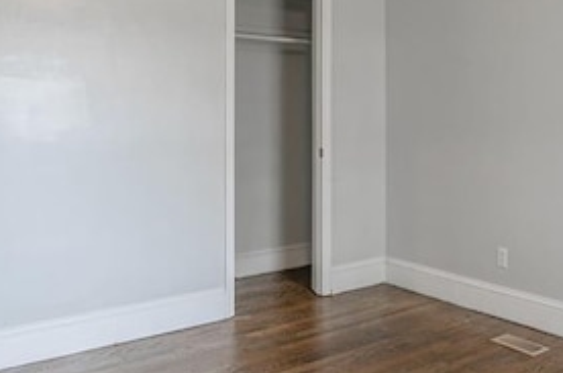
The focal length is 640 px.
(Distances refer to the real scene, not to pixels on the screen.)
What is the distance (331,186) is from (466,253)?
1.07 meters

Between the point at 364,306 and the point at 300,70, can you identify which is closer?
the point at 364,306

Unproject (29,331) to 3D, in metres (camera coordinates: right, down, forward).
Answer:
(-1.23, 0.72, 3.68)

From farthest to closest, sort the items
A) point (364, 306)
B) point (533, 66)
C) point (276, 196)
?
point (276, 196) > point (364, 306) > point (533, 66)

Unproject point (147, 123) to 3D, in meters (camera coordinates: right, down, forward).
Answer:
(-0.73, -0.37, 3.91)

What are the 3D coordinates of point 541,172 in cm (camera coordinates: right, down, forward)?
(152, -8, 356)

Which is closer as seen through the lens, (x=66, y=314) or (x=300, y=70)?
(x=66, y=314)

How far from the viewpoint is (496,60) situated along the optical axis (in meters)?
3.80

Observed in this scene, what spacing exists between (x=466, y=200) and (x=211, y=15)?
2.00 metres

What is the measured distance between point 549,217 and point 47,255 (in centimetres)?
274

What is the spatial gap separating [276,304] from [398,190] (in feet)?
3.87

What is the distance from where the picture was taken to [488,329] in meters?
3.71

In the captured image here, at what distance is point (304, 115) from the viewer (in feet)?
17.9

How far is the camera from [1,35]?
350 centimetres

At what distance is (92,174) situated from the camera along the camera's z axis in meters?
3.79

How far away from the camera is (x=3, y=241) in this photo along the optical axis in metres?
3.60

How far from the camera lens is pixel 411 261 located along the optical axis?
4.64m

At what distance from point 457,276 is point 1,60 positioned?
2.92 meters

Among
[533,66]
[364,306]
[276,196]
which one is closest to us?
[533,66]

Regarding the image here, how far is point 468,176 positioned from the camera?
4.09 metres

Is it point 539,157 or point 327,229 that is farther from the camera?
point 327,229

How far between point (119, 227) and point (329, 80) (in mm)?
1679

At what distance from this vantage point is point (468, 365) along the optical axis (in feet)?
10.5
